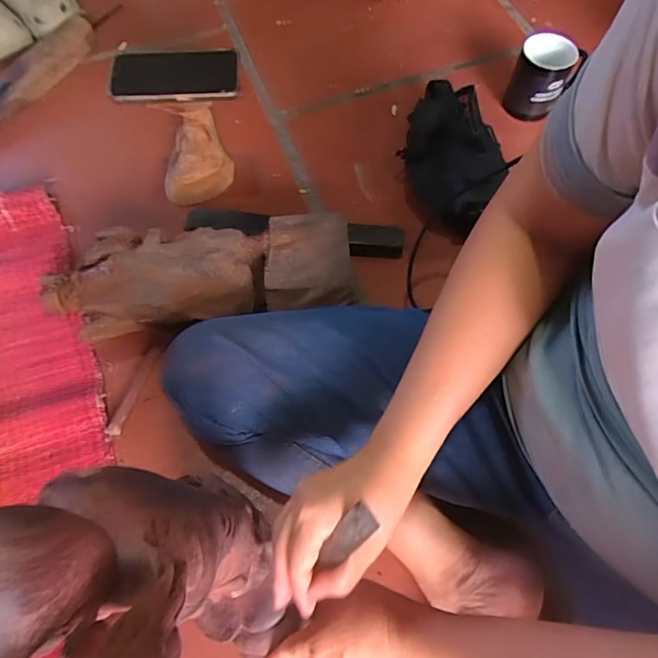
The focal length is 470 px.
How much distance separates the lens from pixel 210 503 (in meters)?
0.30

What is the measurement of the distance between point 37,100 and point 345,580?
82.6 centimetres

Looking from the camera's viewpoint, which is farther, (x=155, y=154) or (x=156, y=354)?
(x=155, y=154)

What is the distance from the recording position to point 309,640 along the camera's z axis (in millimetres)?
375

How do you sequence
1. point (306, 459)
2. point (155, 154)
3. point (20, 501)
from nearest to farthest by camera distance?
point (306, 459)
point (20, 501)
point (155, 154)

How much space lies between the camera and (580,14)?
0.99 metres

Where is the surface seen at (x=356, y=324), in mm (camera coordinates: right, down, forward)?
(27, -5, 452)

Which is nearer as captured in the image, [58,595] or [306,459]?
[58,595]

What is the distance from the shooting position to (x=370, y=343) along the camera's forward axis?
43.5cm

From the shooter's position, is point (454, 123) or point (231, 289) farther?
point (454, 123)

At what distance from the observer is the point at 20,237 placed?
64.9 centimetres

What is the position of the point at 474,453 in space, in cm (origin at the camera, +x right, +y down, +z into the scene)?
(12.3, 10.5, 39.2)

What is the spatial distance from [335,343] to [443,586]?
0.858 ft

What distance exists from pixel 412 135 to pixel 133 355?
1.569 ft

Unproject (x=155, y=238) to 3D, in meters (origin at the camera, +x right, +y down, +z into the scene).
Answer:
(-0.210, -0.109, 0.563)

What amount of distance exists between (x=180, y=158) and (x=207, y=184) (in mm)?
50

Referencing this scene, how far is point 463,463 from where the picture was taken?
395 millimetres

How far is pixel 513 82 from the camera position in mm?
709

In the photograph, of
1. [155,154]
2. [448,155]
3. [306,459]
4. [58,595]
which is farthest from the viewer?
[155,154]

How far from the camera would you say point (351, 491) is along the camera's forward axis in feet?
1.07

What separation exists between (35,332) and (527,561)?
0.63 m

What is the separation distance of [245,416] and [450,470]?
7.42 inches

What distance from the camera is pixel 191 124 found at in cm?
60.1
